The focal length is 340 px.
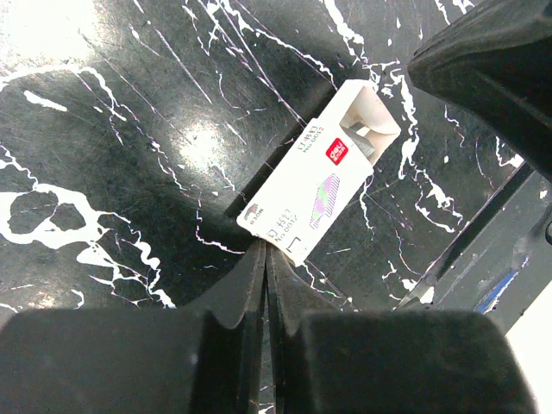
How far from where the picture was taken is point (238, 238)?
5.72 inches

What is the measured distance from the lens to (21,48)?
0.314 feet

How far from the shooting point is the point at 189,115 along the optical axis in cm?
12.1

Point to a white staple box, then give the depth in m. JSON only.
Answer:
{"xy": [315, 177], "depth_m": 0.129}

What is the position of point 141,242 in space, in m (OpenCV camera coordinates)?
(-0.049, 0.013, 0.128)

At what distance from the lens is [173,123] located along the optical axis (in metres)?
0.119

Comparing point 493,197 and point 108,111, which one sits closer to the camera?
point 108,111

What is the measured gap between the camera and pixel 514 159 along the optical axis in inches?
8.28

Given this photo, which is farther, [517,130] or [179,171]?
[179,171]

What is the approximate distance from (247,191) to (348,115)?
54 mm

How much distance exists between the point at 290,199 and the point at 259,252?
0.075 feet

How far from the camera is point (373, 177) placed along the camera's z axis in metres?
0.167

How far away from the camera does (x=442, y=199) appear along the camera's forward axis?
19.4cm

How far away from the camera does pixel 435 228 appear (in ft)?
0.654

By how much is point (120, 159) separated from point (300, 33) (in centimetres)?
8.1

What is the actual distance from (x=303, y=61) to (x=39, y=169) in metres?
0.101

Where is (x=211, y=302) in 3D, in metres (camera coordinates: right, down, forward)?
(-0.014, 0.022, 0.082)
